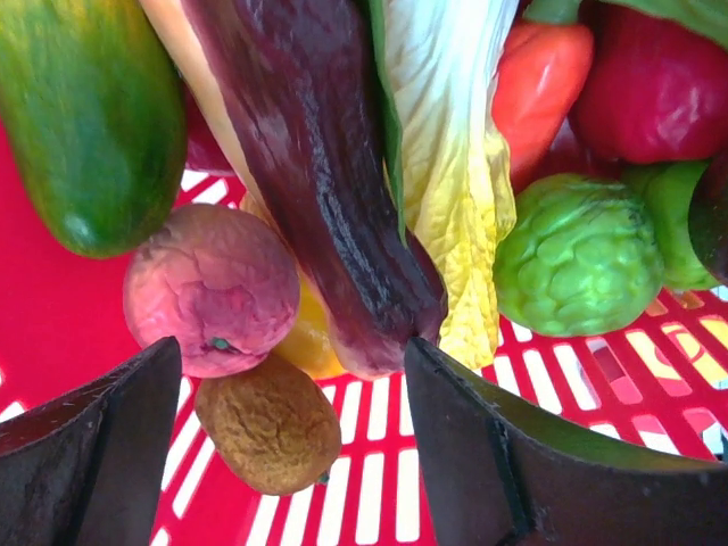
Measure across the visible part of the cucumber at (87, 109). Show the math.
True size: about 5.2 cm
Opposite edges: (8, 138), (178, 77)
Size in the image = sqrt((178 - 8)^2 + (138 - 77)^2) = 181 px
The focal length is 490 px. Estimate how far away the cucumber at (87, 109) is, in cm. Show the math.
Depth = focal length * true size / size in the image = 490 * 5.2 / 181 = 14.1 cm
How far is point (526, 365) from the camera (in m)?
0.23
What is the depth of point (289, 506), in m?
0.21
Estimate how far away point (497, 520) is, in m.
0.08
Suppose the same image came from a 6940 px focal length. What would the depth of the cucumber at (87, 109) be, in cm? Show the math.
Depth = focal length * true size / size in the image = 6940 * 5.2 / 181 = 199.4 cm
